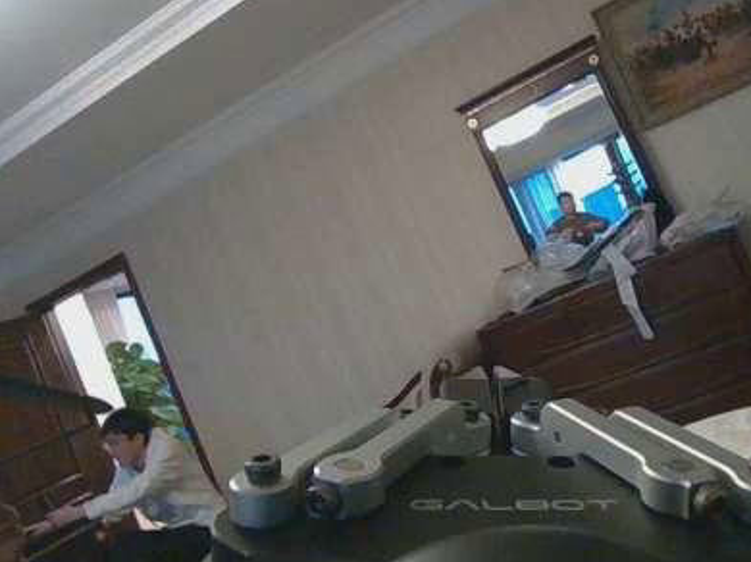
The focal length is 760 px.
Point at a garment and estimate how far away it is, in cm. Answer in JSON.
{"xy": [172, 489], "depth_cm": 365.4}
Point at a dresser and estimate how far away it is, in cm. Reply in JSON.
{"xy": [719, 355], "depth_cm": 301.8}
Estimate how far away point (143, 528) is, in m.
3.69
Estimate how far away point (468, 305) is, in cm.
390.2
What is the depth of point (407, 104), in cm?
392.7
